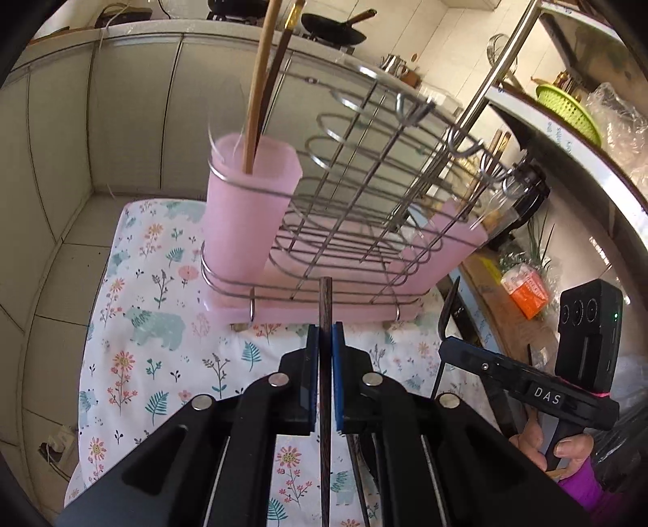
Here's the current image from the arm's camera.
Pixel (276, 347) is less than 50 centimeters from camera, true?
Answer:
yes
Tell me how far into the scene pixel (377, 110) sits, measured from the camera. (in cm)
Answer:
83.2 centimeters
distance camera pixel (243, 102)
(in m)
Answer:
0.708 meters
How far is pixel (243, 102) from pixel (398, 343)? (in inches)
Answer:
34.5 inches
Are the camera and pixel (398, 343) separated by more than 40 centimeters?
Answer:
no
